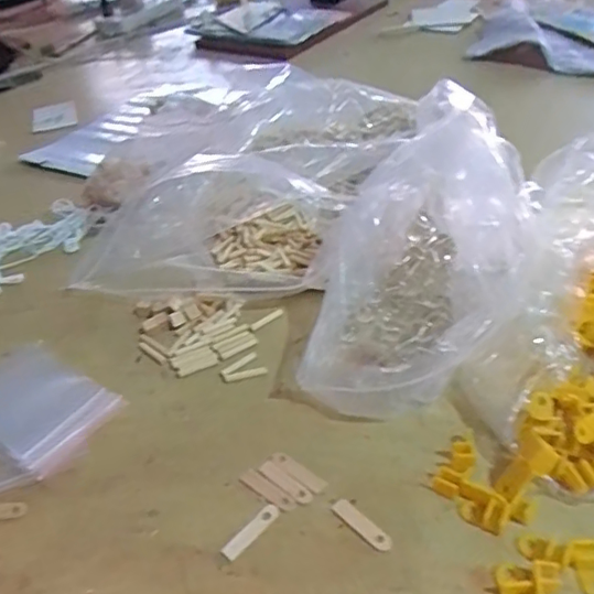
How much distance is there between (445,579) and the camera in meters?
0.322

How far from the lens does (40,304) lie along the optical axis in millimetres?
536

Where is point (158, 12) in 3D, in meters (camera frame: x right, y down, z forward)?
(-0.317, -0.649, 1.413)

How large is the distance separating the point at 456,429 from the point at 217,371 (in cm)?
17.3

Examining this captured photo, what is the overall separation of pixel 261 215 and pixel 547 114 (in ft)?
1.531

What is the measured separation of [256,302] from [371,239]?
108 millimetres

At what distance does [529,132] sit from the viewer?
848mm

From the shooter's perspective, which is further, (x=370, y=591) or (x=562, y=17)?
(x=562, y=17)

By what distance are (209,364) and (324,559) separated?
17.4 cm

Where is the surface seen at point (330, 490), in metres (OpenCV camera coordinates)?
(0.020, 0.115, 0.368)

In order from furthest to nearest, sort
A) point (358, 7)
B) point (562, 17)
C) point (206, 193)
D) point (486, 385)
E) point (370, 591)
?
point (358, 7) → point (562, 17) → point (206, 193) → point (486, 385) → point (370, 591)

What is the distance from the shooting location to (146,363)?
0.472 metres

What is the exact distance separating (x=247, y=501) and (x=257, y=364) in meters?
0.114

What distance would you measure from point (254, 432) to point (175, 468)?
0.054 m

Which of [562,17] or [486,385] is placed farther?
[562,17]

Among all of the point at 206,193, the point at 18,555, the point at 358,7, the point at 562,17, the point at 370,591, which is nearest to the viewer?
the point at 370,591

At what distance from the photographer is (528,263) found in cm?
41.0

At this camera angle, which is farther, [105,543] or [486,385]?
[486,385]

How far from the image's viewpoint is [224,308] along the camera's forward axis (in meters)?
0.503

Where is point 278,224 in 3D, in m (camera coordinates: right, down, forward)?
(-0.018, -0.069, 0.584)

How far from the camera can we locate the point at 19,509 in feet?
1.231

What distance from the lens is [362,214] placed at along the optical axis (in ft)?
1.508

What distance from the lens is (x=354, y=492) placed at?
36.7 centimetres
